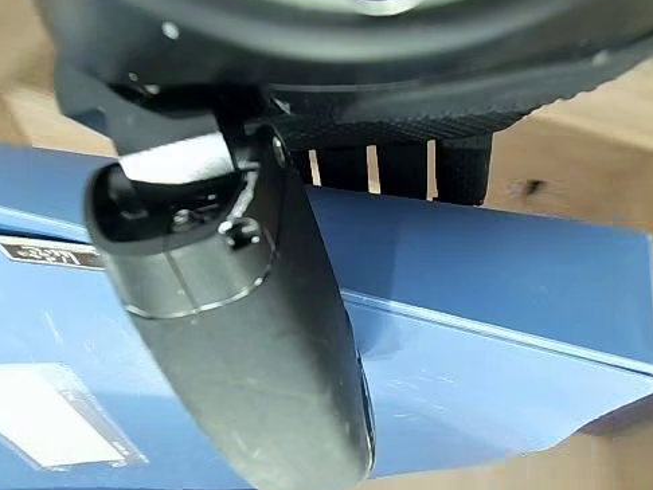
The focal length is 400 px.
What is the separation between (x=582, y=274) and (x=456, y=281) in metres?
0.033

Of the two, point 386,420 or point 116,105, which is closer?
point 116,105

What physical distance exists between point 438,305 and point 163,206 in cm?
6.8

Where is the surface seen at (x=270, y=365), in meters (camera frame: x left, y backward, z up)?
(0.009, -0.069, -0.021)

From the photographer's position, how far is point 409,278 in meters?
0.104

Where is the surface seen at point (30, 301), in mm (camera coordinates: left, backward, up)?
(85, -123, -16)

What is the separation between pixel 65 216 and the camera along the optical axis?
0.103 m

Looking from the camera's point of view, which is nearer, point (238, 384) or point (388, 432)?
point (238, 384)

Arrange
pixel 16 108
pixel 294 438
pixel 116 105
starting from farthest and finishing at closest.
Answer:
pixel 16 108
pixel 294 438
pixel 116 105

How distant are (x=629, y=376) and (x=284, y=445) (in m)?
0.081

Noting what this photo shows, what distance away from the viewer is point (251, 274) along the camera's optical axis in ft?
0.198

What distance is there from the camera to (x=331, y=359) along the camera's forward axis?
7.7 centimetres

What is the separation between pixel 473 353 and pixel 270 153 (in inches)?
2.96

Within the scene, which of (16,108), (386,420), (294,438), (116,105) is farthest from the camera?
(16,108)

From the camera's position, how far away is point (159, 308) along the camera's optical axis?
0.198 ft

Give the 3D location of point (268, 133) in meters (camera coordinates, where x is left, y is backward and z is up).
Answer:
(0.009, -0.065, 0.017)

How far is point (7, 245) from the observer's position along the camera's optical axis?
0.358 ft

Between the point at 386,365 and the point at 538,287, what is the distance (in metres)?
0.046

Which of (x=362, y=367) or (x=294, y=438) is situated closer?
(x=294, y=438)

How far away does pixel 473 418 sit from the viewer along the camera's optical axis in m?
0.125

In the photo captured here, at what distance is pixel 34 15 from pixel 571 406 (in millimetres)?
508

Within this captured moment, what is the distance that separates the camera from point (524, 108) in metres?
0.064

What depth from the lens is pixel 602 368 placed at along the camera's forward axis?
0.093m
